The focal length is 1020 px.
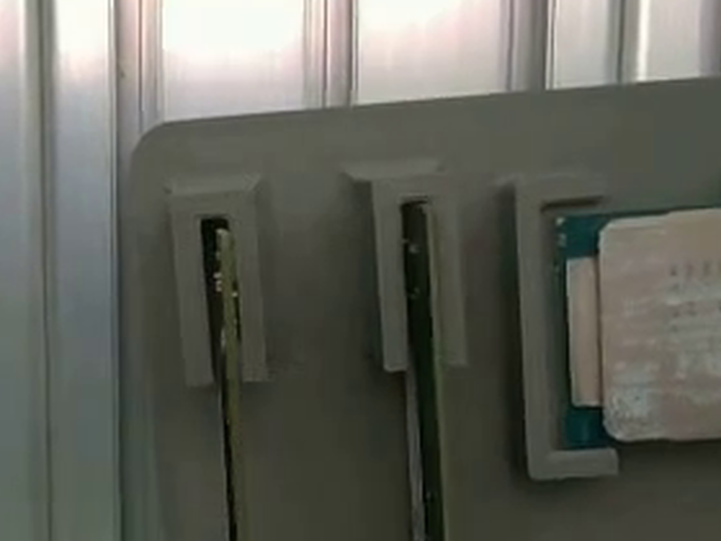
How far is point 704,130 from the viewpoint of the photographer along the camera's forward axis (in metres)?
0.21

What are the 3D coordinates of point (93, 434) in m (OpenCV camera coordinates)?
(-0.057, 0.035, 0.211)

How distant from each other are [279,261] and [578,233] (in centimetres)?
5.7

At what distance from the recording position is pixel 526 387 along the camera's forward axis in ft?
0.66

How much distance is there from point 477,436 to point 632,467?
0.03 meters

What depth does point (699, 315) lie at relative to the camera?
202 mm

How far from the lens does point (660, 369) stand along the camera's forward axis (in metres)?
0.20

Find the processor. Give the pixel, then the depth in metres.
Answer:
(704,325), 0.202 metres

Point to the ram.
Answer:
(227, 426)

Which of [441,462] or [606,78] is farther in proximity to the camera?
[606,78]

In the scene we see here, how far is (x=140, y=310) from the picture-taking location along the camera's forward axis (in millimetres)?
207

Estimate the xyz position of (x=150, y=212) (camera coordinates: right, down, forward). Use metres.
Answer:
(-0.042, -0.012, 0.202)

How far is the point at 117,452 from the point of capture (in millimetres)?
211

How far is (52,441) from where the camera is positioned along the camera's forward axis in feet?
0.69

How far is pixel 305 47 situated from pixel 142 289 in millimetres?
60

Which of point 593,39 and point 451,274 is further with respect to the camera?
point 593,39

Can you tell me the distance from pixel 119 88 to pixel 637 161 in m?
0.10

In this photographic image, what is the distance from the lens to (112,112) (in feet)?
0.68
